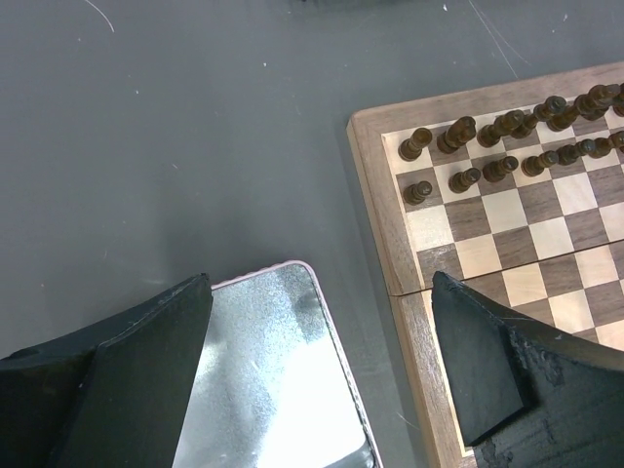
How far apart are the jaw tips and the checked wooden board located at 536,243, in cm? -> 21.8 centimeters
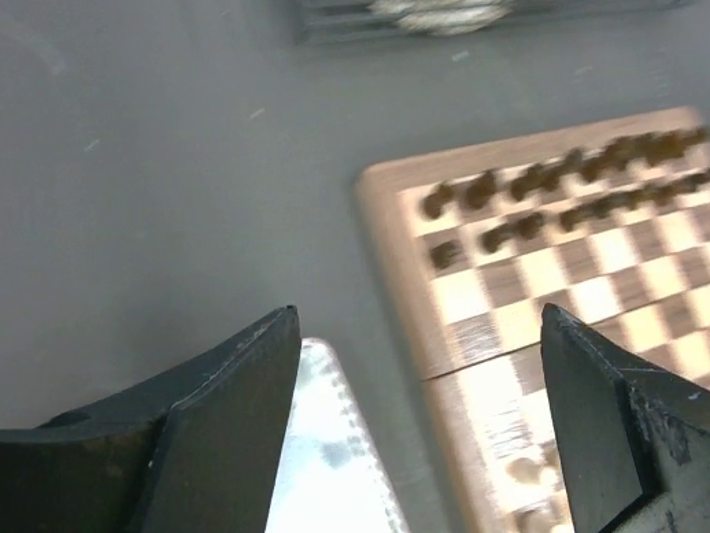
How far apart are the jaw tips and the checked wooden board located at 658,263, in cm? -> 29.8 centimeters
